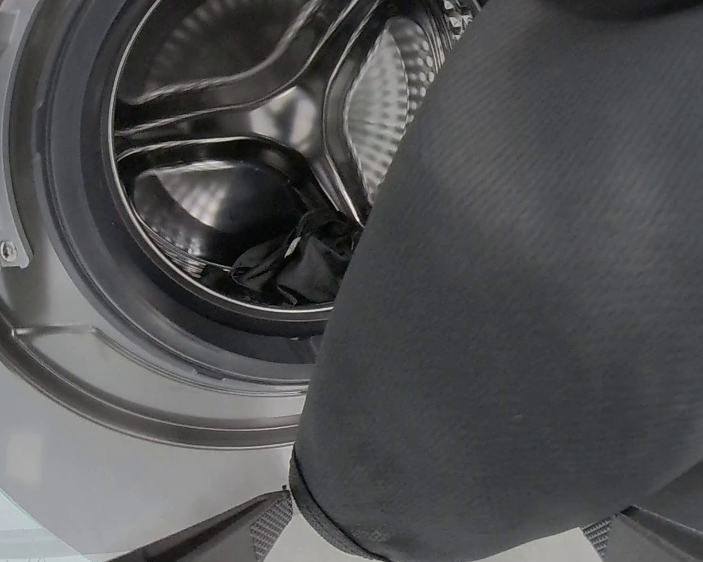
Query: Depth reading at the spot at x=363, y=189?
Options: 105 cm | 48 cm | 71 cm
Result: 48 cm
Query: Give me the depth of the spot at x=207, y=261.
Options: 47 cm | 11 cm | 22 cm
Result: 47 cm
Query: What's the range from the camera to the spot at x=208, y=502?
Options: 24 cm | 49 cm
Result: 24 cm
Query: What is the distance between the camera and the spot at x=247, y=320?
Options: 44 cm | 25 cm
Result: 25 cm
